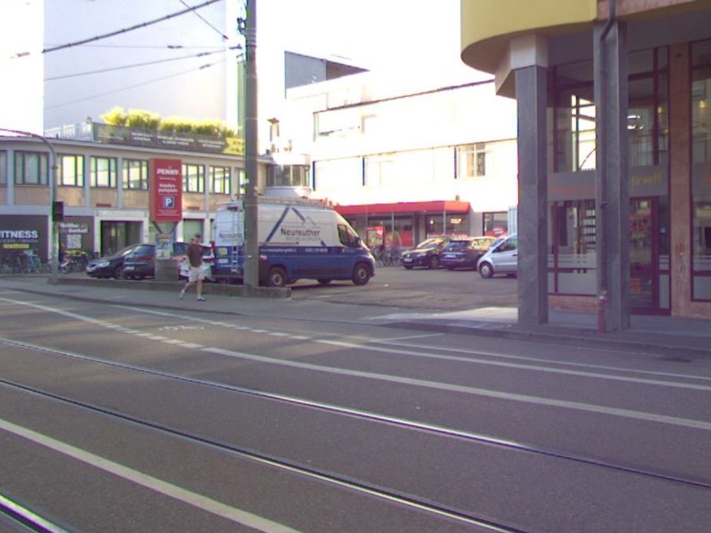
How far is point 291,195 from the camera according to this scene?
2061 inches

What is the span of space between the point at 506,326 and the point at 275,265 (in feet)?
30.7

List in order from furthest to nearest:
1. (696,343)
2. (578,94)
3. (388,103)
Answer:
1. (388,103)
2. (578,94)
3. (696,343)

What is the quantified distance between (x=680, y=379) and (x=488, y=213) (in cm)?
2997

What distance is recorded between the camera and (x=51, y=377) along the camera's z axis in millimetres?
11542

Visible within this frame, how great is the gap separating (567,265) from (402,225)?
2470 cm

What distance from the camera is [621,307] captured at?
12448 mm

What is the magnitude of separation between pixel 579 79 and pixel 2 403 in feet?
40.1

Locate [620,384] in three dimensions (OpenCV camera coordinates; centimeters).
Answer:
(340, 148, 1001)

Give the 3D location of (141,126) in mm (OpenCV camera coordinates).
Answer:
(-11590, -7538, 45653)

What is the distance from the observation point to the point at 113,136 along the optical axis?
44858 mm

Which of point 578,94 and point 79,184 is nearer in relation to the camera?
point 578,94

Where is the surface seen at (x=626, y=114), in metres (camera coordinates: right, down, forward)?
(4.39, -2.39, 12.48)

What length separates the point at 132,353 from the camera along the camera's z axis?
1422cm

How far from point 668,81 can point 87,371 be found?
40.8ft

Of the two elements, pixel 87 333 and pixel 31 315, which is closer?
pixel 87 333

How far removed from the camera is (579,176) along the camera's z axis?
1825 cm

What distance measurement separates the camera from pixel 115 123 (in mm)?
50422

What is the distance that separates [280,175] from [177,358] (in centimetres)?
3753

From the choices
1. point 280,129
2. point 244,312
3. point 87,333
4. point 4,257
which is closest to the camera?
point 87,333

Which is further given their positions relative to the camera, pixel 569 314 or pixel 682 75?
pixel 569 314

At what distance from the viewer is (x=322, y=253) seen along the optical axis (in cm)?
2540

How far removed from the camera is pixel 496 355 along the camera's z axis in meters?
13.5
